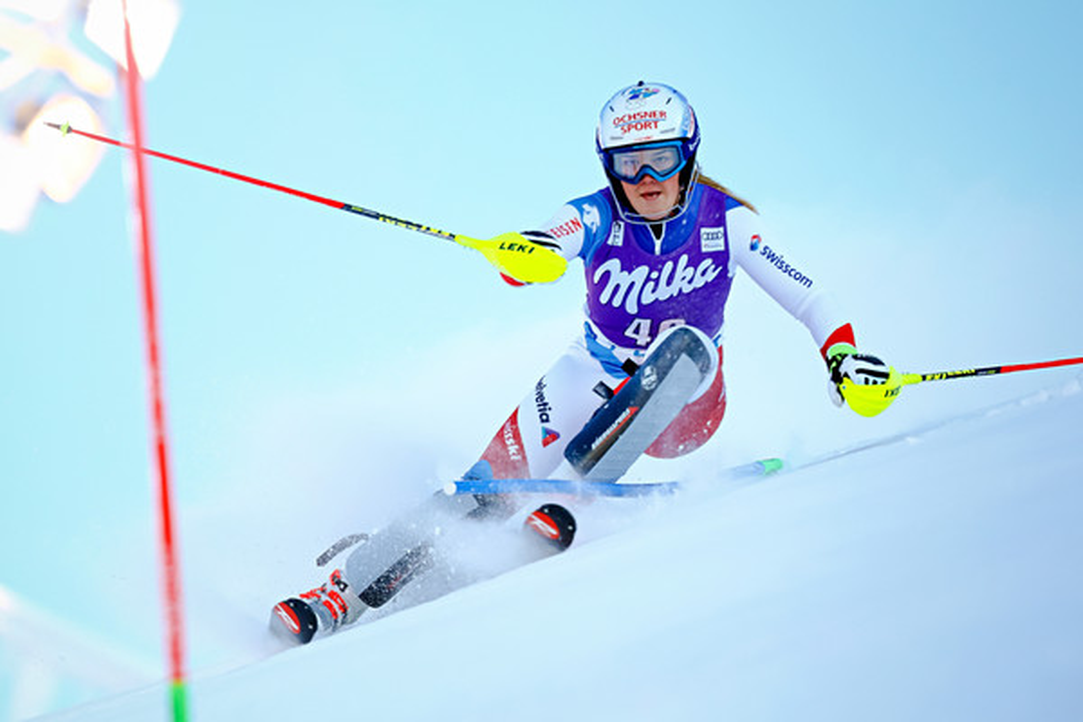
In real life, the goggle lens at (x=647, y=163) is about 0.16 m long.
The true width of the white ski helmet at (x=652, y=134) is 0.22 m.
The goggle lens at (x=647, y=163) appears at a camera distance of 3.01 m.
